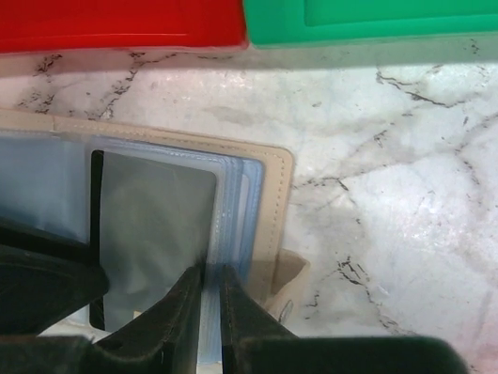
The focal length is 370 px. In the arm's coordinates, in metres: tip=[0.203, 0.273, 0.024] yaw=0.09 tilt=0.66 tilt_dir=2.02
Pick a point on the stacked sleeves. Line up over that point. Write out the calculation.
Stacked sleeves: at (241, 222)
Spot straight below the gripper: (220, 264)
Gap right in the picture: about 0.011 m
Gap up in the picture: about 0.021 m
Picture right, in the arm's axes = (cos(yaw), sin(yaw)) = (cos(0.09), sin(0.09)) = (0.996, 0.090)
Picture up, in the arm's axes = (-sin(yaw), cos(yaw)) = (-0.090, 0.996)
Move = gap right * picture right + gap up * picture up = 0.011 * (0.996, 0.090) + 0.021 * (-0.090, 0.996) = (0.009, 0.022) m
New position = tip + move = (0.203, 0.273) + (0.009, 0.022) = (0.212, 0.295) m
Distance to move = sqrt(0.009^2 + 0.022^2) = 0.024 m
Lined up to begin with (within 0.02 m)? 0.024 >= 0.02, so no
